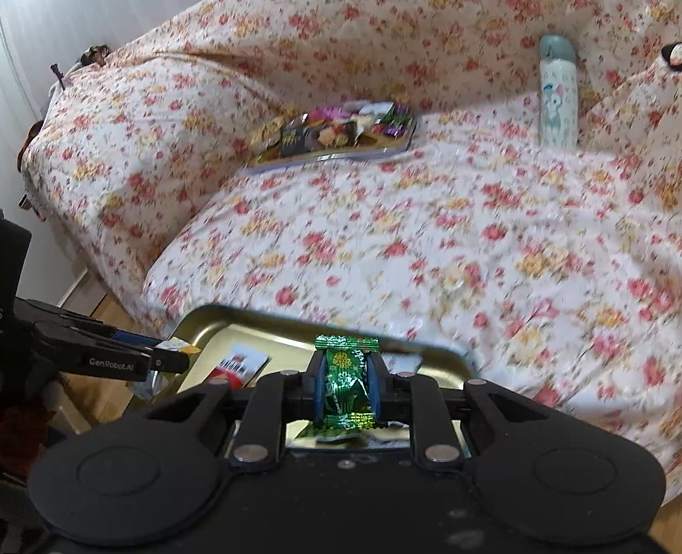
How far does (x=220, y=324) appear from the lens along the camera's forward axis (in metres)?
0.361

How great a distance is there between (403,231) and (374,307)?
4.39 inches

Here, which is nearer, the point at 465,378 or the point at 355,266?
the point at 465,378

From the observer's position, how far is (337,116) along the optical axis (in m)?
0.566

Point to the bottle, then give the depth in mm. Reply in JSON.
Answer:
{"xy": [557, 94], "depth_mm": 359}

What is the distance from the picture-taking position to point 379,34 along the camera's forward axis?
1.483 feet

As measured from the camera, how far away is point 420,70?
504 millimetres

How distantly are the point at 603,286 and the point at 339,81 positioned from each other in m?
0.600

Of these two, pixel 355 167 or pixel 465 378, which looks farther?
pixel 355 167

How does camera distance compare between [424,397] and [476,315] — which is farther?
[476,315]

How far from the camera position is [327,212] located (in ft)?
1.436

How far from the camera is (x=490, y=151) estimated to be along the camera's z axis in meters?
0.435

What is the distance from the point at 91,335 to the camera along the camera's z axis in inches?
6.90

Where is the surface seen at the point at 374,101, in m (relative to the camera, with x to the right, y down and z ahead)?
(0.068, -0.368, 0.611)

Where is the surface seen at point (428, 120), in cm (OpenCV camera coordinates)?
(16.9, -30.7, 57.5)

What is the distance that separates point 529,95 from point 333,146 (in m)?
0.370

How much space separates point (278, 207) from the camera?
48.7 centimetres

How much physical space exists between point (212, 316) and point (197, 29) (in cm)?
64.5
